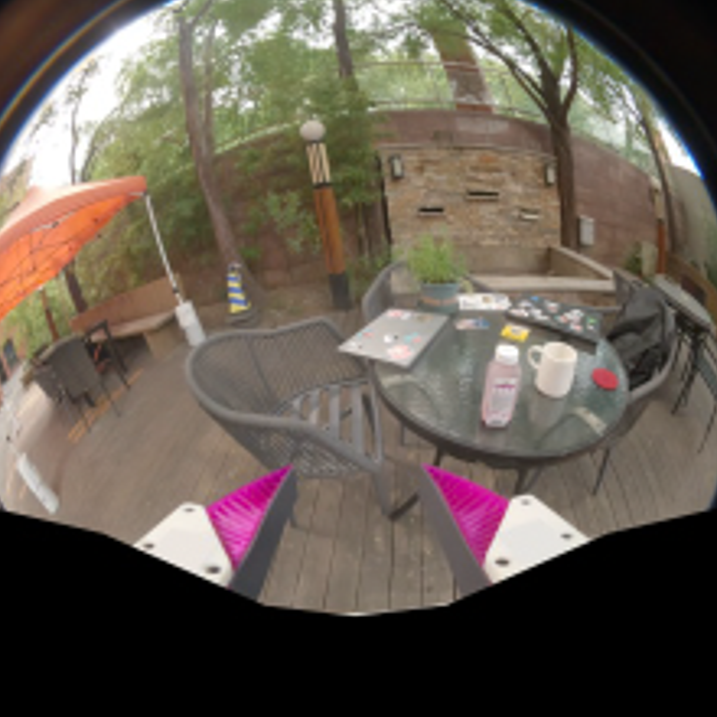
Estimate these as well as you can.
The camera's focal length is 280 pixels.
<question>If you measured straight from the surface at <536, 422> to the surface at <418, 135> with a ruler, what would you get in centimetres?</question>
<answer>376.6 centimetres.</answer>
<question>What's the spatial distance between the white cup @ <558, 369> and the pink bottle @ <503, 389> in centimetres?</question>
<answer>18.3 centimetres.</answer>
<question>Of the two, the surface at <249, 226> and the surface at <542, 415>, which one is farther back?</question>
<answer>The surface at <249, 226>.</answer>
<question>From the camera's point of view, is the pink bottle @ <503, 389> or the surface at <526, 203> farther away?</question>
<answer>The surface at <526, 203>.</answer>
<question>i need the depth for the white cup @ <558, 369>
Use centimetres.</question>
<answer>49.5 centimetres.</answer>
